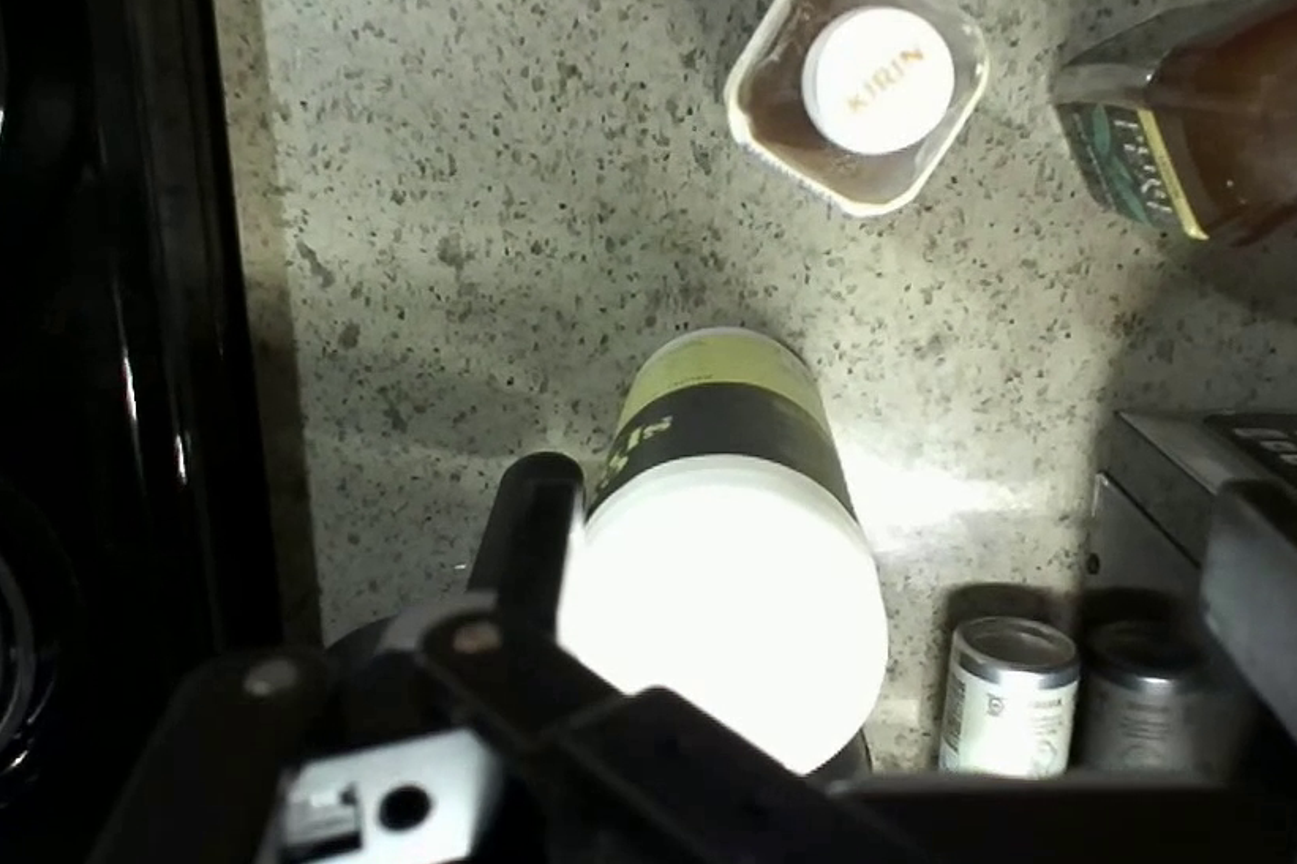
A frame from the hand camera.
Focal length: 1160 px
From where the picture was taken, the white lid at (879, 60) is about 246 millimetres away.
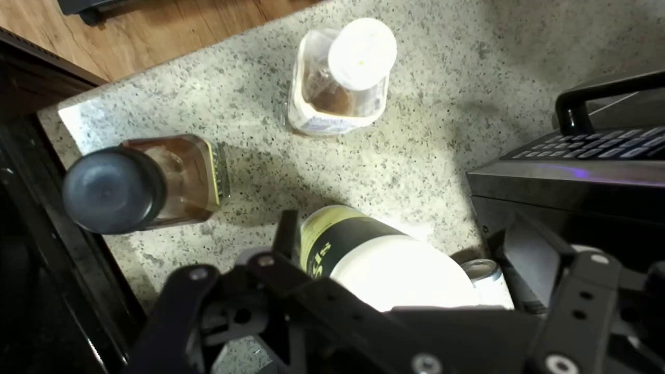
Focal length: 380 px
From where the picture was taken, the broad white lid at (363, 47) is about 183 millimetres away.
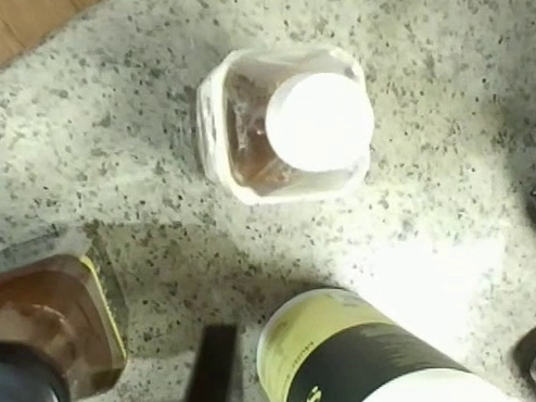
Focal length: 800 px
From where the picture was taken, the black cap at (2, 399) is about 240 millimetres away.
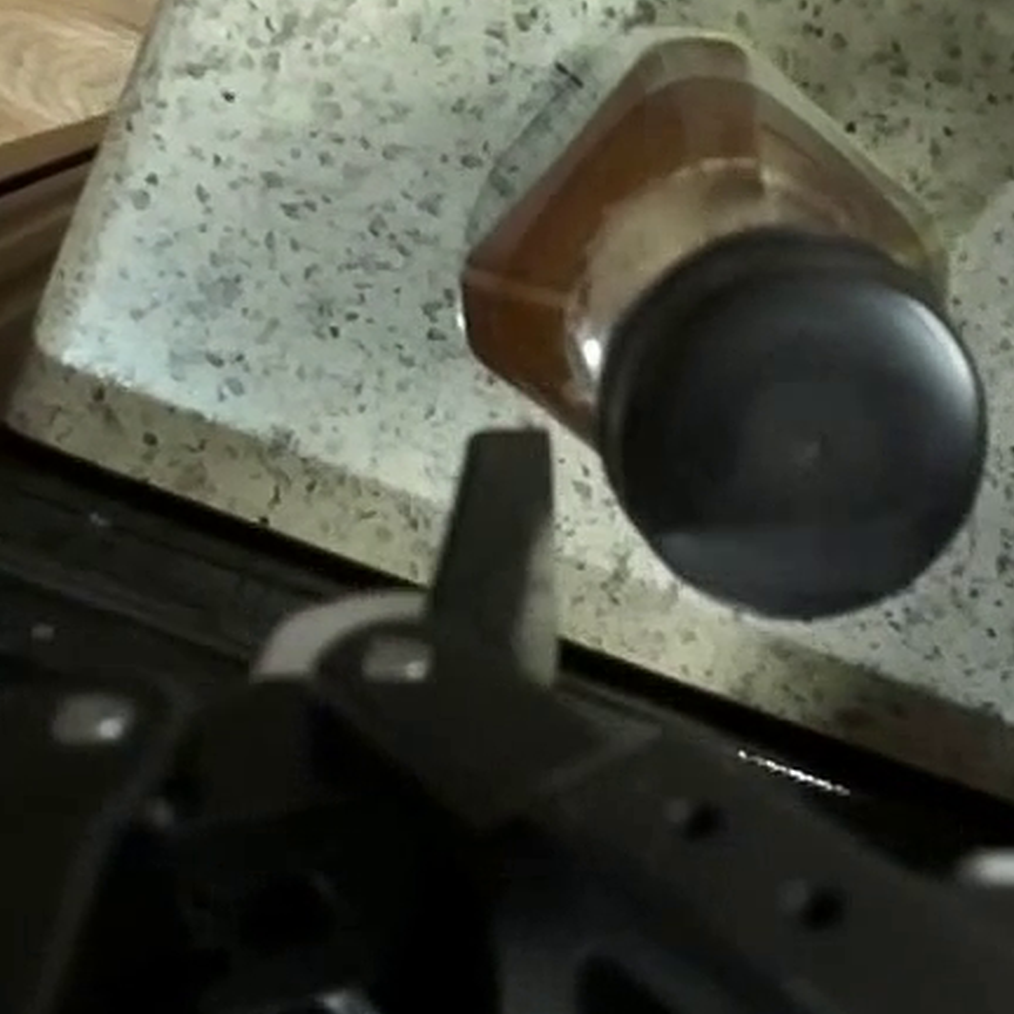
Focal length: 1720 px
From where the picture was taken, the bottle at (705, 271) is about 175 millimetres away.
